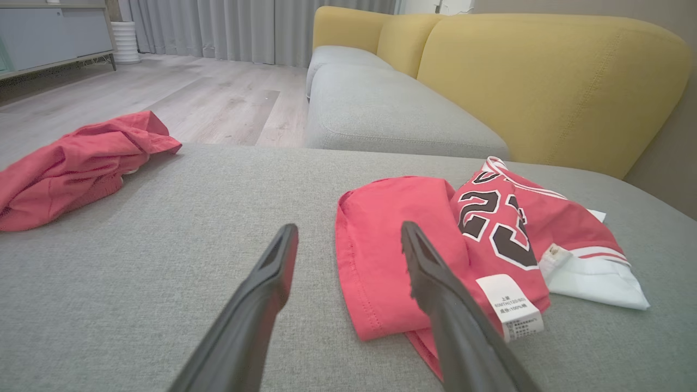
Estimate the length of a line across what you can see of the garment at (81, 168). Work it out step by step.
Physical size ≈ 7.1 cm
Edge pixels: (66, 134), (96, 200)
Size in pixels = √((96 - 66)² + (200 - 134)²) = 72 px
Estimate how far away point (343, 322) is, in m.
0.200
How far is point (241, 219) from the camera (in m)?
0.275
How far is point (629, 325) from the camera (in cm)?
22.8
